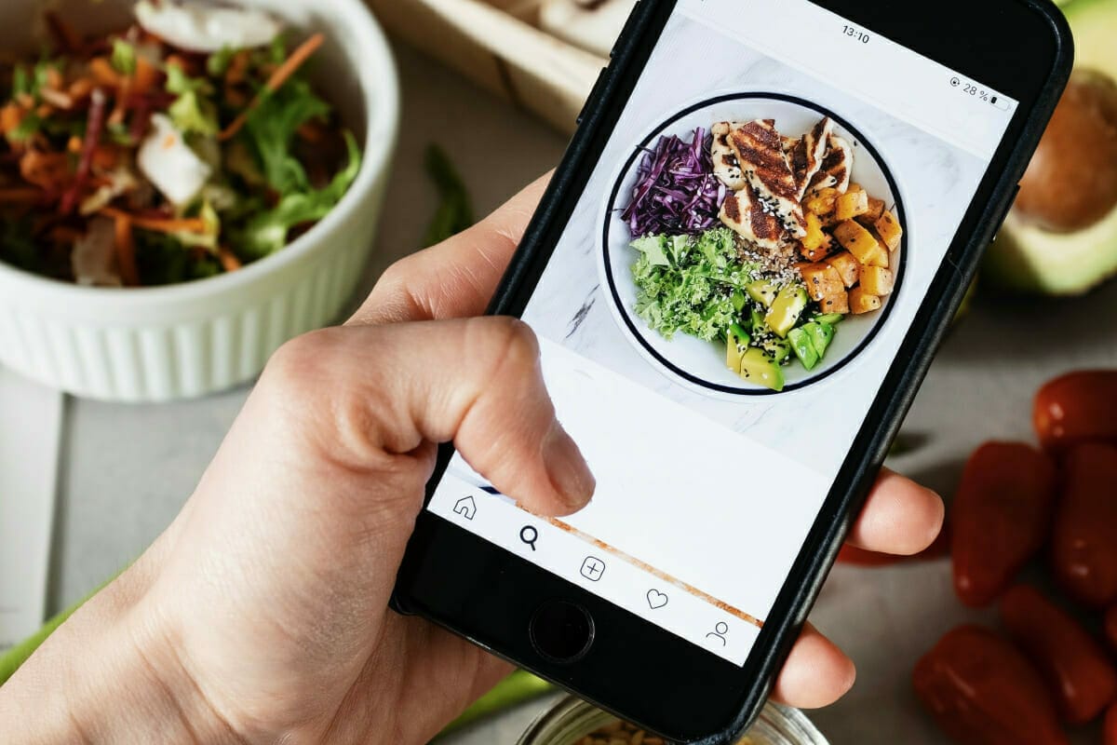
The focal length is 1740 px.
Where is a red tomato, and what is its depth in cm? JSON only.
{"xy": [1000, 517], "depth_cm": 42.9}
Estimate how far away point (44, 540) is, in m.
0.432
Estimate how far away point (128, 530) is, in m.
0.437
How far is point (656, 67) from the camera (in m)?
0.339
